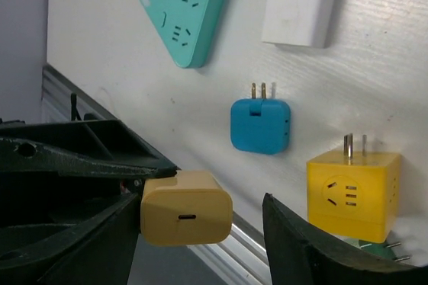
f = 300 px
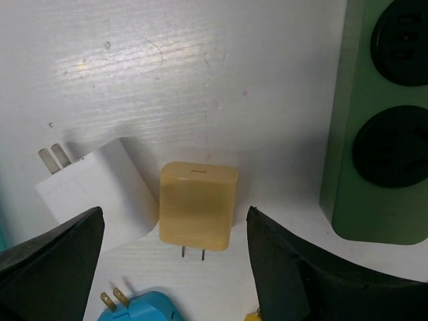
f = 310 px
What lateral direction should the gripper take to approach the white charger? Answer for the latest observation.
left
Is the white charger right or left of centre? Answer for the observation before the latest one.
right
